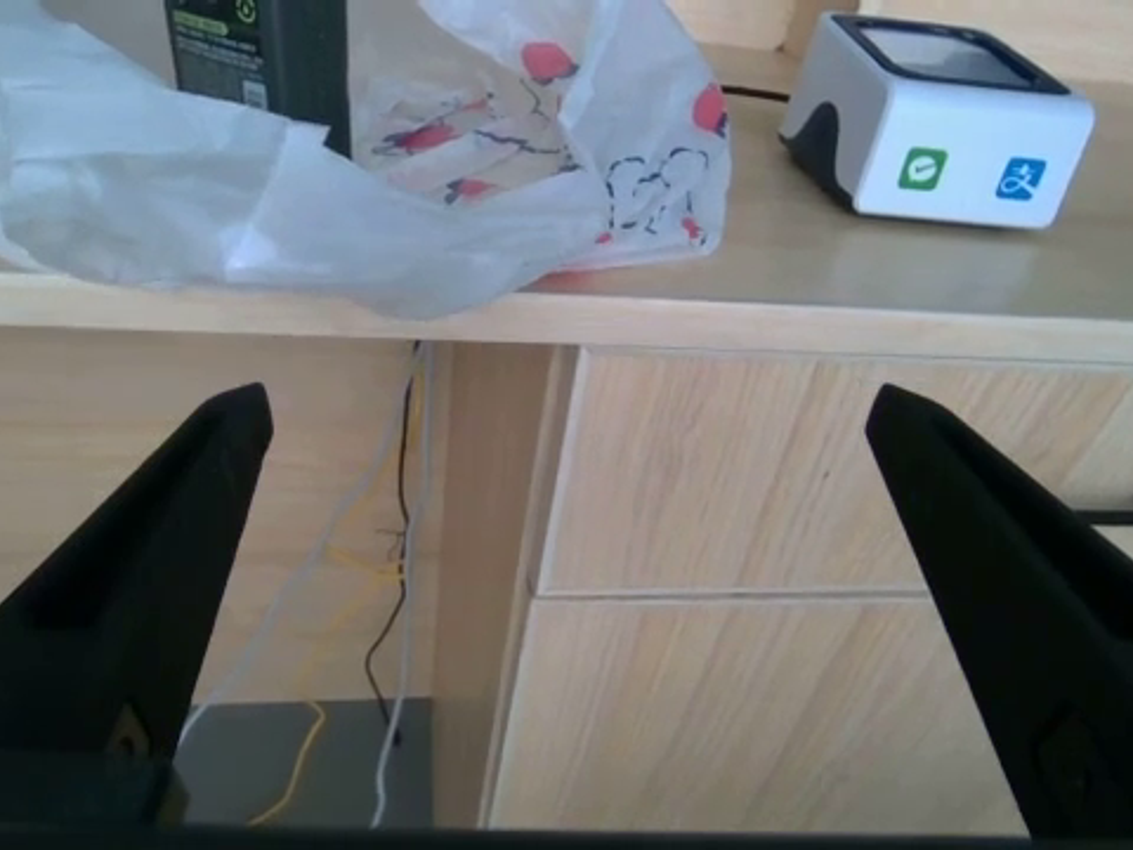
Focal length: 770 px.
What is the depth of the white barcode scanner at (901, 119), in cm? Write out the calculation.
Physical span ≈ 13.3 cm
Edge pixels: (789, 107), (1087, 139)
Span in pixels = √((1087 − 789)² + (139 − 107)²) = 300 px
Distance from the camera = focal length × physical span ÷ span in pixels = 770 × 13.3 ÷ 300 = 34.1 cm
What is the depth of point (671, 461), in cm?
31.1
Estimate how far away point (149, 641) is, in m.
0.085
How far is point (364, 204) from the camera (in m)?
0.162
